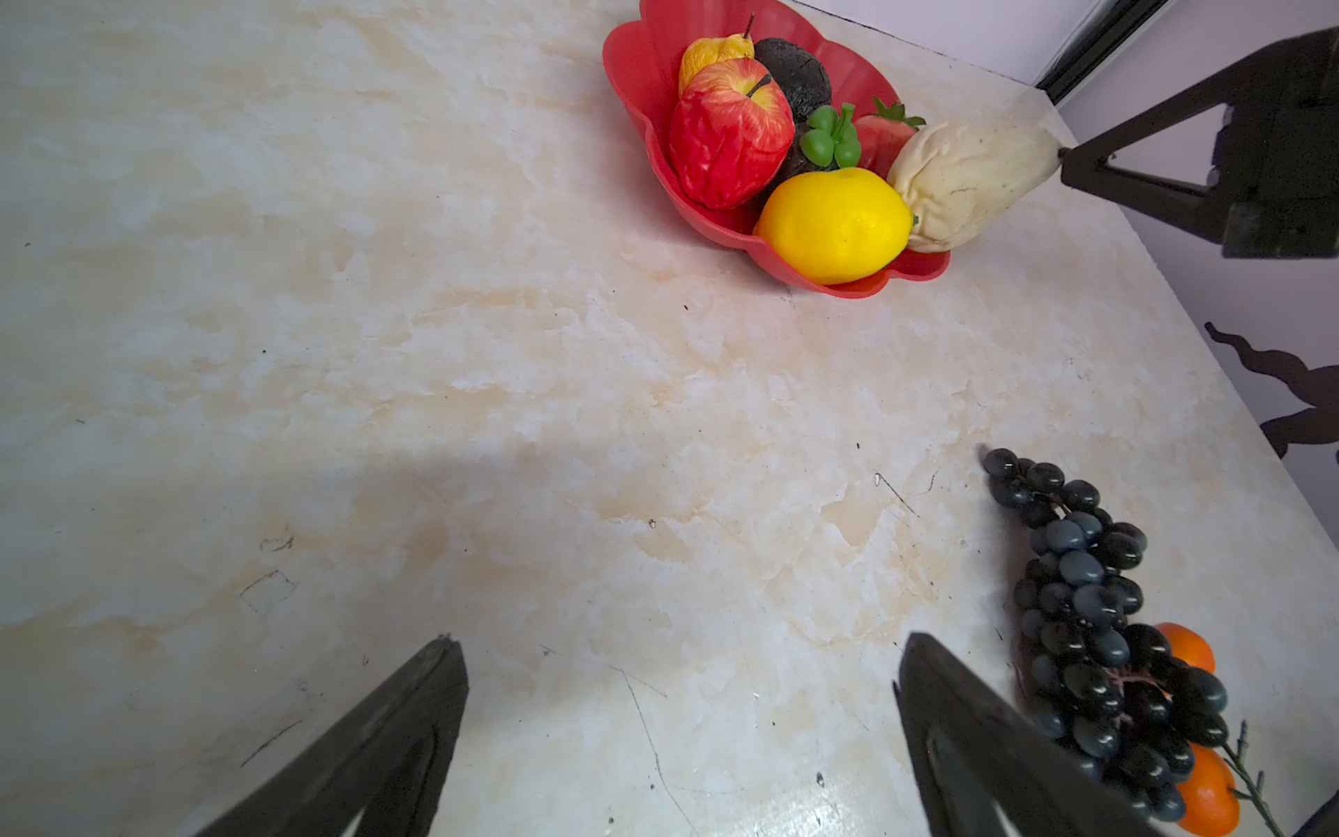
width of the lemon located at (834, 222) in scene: 0.07 metres.
